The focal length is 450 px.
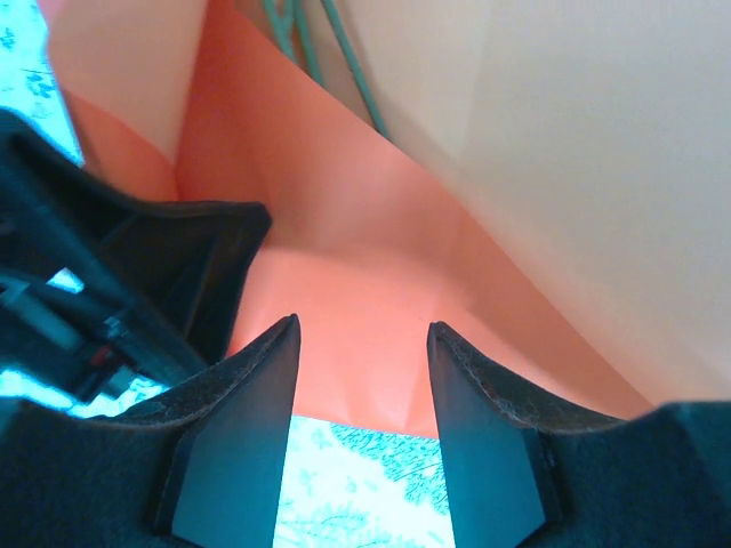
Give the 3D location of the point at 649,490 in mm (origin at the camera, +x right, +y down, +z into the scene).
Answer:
(24, 19, 38)

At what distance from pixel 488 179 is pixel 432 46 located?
55 mm

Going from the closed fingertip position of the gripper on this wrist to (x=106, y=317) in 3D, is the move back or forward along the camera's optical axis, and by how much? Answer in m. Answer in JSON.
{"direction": "back", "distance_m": 0.031}

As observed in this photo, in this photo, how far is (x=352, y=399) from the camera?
0.685ft

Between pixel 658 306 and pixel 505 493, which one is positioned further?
pixel 658 306

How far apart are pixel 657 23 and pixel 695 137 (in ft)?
0.118

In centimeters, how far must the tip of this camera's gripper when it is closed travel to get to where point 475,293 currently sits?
5.1

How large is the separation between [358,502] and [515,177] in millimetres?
171

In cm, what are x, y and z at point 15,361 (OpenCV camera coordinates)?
(-9.8, 2.5, 12.4)

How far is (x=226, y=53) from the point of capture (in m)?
0.203

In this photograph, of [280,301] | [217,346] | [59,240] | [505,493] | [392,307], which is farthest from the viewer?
[280,301]

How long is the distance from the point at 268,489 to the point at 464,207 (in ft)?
0.385

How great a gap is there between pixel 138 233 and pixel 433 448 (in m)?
0.145

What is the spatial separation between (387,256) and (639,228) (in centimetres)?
9.1

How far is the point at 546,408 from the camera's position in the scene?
76 millimetres

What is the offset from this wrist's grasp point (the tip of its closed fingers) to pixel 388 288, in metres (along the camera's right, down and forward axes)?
(0.011, -0.012, 0.042)

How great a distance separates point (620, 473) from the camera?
0.042 meters

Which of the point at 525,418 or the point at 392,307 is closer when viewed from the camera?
the point at 525,418

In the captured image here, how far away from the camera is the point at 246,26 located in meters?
0.200

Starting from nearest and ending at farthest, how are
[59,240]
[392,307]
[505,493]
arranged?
[505,493]
[59,240]
[392,307]

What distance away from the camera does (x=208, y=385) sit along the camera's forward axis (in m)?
0.089

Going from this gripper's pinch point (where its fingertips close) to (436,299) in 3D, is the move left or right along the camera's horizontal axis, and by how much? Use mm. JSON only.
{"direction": "right", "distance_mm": 30}

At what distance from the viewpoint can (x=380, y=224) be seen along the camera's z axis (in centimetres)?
18.8

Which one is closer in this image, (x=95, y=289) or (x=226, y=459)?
(x=226, y=459)

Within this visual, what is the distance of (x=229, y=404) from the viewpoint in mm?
78

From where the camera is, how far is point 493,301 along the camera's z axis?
6.75 inches

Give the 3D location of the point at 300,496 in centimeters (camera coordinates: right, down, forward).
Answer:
(-3.6, 12.1, 24.1)
